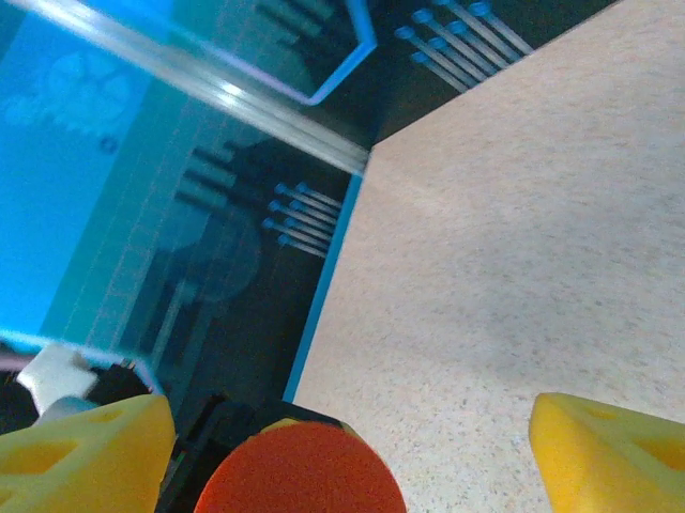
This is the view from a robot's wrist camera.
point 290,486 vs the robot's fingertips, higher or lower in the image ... lower
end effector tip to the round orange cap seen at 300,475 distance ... 2 cm
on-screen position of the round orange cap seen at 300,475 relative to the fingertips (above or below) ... below
